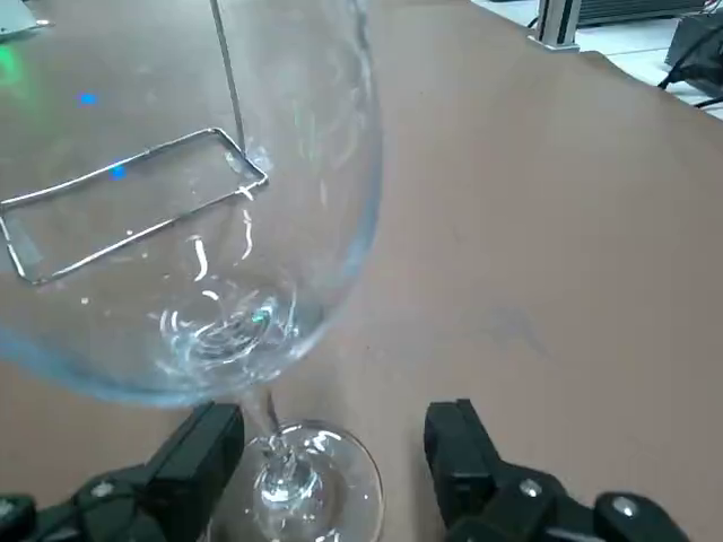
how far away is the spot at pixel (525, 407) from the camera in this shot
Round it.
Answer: 0.20 m
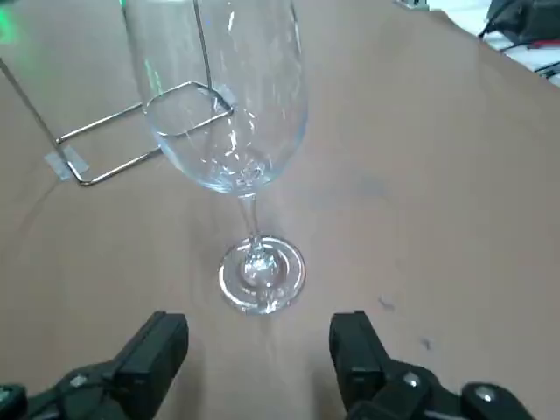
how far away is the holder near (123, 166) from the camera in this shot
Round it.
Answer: 0.37 m
